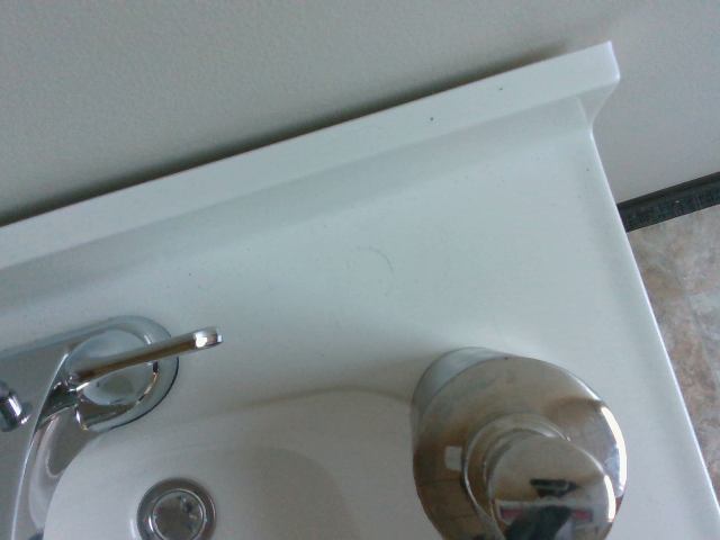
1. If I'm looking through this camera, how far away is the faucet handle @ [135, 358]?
26.8 cm
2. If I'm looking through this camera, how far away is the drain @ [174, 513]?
33.0 cm
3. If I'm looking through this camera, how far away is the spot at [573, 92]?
28.7 cm
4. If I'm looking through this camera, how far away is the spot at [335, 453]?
33.2 cm
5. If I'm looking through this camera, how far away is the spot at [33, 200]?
29.3 cm
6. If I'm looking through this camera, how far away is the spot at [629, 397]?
33.1 cm
